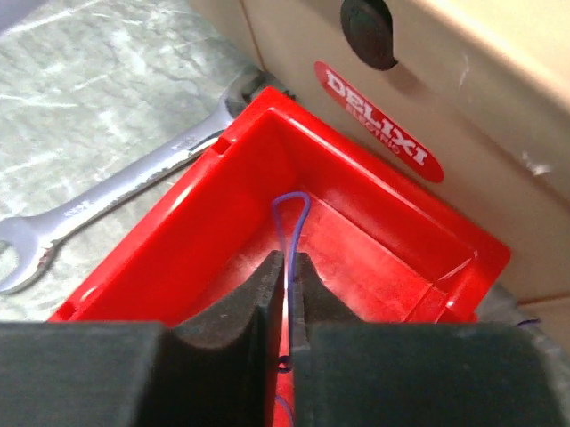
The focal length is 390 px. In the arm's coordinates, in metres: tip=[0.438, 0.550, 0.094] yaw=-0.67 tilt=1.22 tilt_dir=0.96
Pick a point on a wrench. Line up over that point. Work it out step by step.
Wrench: at (35, 235)
Going straight down, the gripper lands at: (311, 288)
Offset right in the picture ≈ -0.175 m
Offset up in the picture ≈ 0.035 m
Picture right, in the arm's axes = (cos(yaw), sin(yaw)) = (cos(-0.67), sin(-0.67)) = (0.784, -0.621)
Picture up, in the arm's axes = (-sin(yaw), cos(yaw)) = (0.621, 0.784)
Move = offset right × picture right + offset up × picture up = -0.175 × (0.784, -0.621) + 0.035 × (0.621, 0.784) = (-0.115, 0.136) m
New position = tip + move = (0.438, 0.550) + (-0.115, 0.136) = (0.323, 0.686) m
Length of the move = √((-0.115)² + 0.136²) = 0.178 m
Lined up before moving (within 0.02 m)? 0.178 ≥ 0.02, so no
